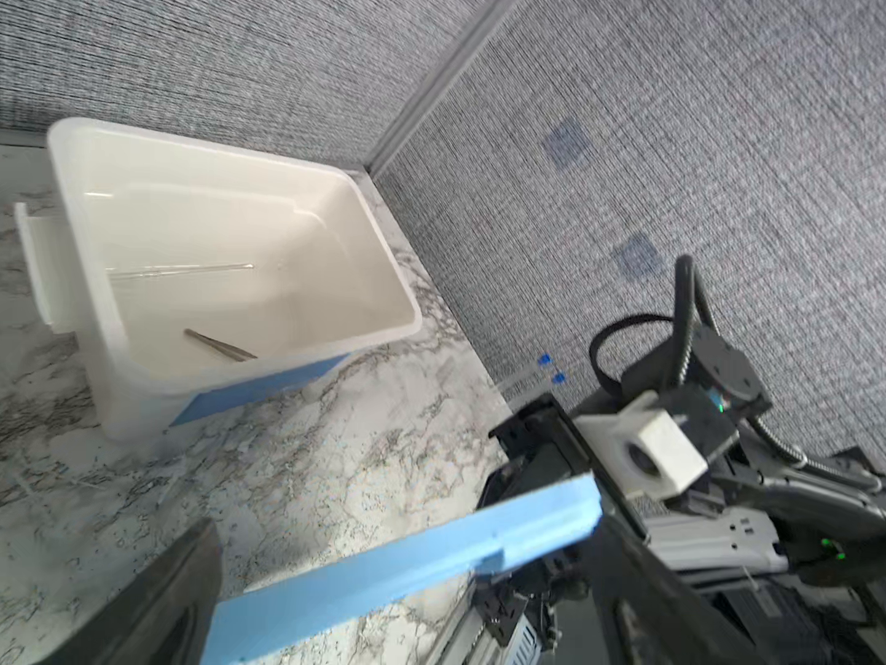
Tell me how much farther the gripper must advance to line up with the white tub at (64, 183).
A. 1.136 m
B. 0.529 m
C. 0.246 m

C

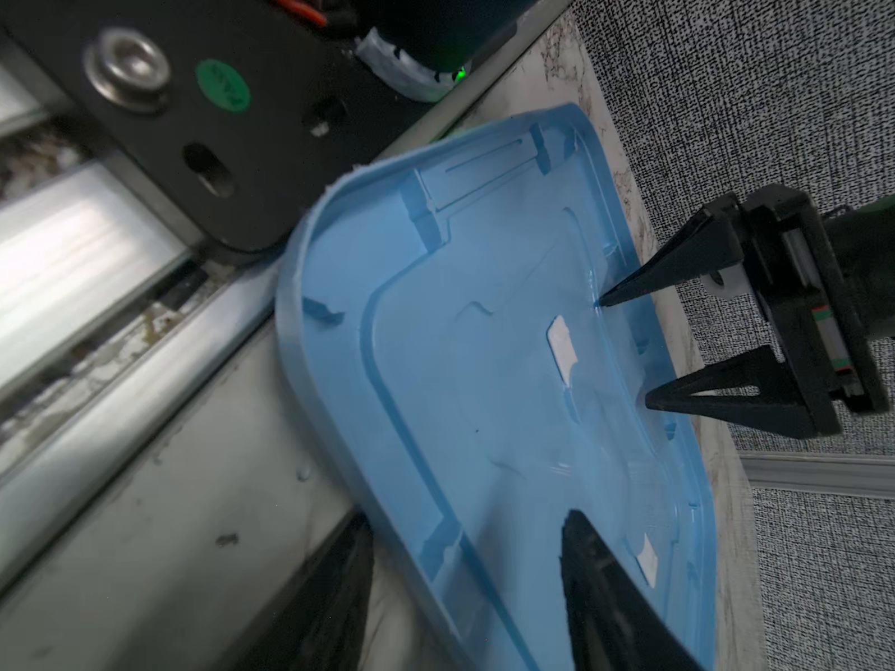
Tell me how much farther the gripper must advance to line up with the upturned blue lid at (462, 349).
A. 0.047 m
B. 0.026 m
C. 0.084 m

A

